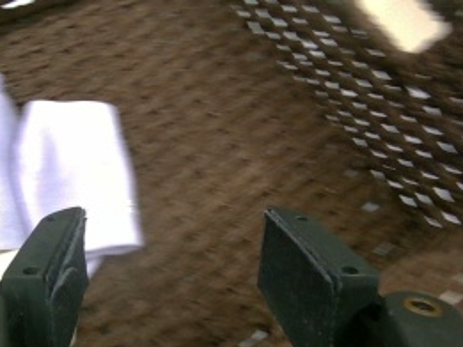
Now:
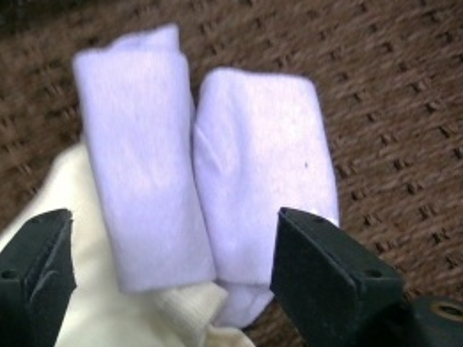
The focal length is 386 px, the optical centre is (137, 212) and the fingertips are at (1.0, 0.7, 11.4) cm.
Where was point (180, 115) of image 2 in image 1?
out of view
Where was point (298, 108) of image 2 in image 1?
[100, 123]
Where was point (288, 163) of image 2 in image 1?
[92, 162]
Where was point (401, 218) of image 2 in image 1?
[193, 196]
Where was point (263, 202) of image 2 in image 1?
[69, 192]
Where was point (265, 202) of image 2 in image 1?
[71, 192]
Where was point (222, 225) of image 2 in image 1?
[32, 209]
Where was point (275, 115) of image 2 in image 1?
[79, 129]
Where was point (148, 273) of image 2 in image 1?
out of view
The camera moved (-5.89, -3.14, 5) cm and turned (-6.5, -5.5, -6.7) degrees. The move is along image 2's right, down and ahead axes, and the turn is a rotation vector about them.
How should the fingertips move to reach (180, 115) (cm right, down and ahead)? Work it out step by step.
Same point in image 1: out of view, so can't triangulate
Estimated depth ≈ 13.2 cm
Right of the camera = (x - centre x) * depth / focal length = (180 - 137) * 13.2 / 386 = 1.5 cm
Down from the camera = (y - centre y) * depth / focal length = (115 - 212) * 13.2 / 386 = -3.3 cm
From the fingertips = (right, down, depth) - fingertips = (1.5, -3.3, 13.2) - (1.0, 0.7, 11.4) = (0.5, -4.0, 1.8) cm
Would the fingertips close on that exact spot? no
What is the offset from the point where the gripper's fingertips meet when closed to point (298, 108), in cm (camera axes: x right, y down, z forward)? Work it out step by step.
Same point in image 1: (100, 123)
Lens distortion: small
Corrected for the turn = (100, 123) rotated by (6.5, 5.5, 6.7) degrees = (150, 74)
Shift in x = 150 - 298 = -148 px
Pixels from centre = 150 - 137 = 13 px
Depth = (focal length * move right - pixels from centre * move ahead) / shift = (386 * (-5.89) - 13 * 5) / (-148) = (-2273.54 - 65) / (-148) = -2338.54 / (-148) = 15.8 cm
Right of the camera = (x - centre x) * depth / focal length = (298 - 137) * 15.8 / 386 = 6.6 cm
Down from the camera = (y - centre y) * depth / focal length = (108 - 212) * 15.8 / 386 = -4.3 cm
From the fingertips = (right, down, depth) - fingertips = (6.6, -4.3, 15.8) - (1.0, 0.7, 11.4) = (5.6, -5.0, 4.4) cm
Would the fingertips close on that exact spot? no
